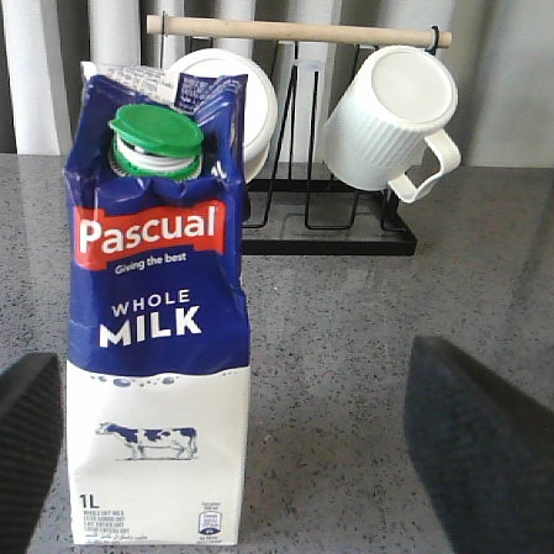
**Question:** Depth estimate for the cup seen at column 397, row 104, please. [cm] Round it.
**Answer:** 43

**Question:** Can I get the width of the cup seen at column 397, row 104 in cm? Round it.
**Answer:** 10

